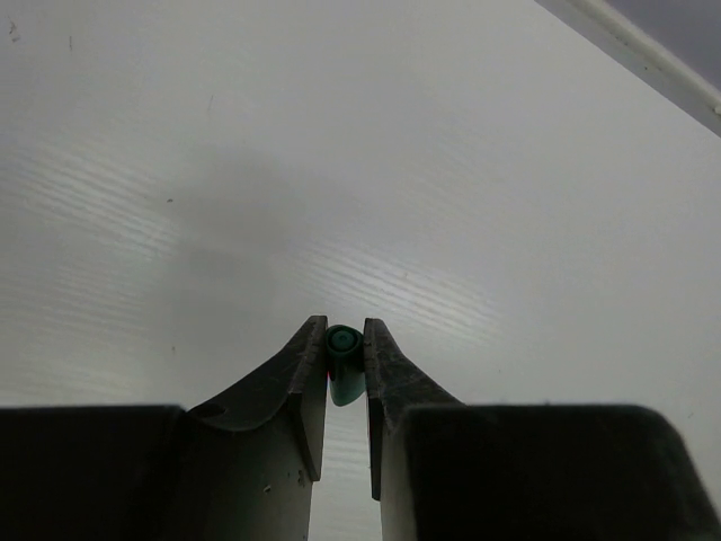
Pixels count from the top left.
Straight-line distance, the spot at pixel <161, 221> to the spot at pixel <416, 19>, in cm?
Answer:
The distance is about 16.0 cm.
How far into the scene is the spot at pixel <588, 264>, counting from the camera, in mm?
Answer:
Roughly 278 mm.
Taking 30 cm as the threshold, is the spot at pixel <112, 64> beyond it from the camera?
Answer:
No
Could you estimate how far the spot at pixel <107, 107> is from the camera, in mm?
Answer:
That's 183 mm.
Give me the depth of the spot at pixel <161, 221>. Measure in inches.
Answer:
Looks like 7.7 in.
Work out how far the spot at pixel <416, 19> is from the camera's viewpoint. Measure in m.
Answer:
It's roughly 0.223 m from the lens.
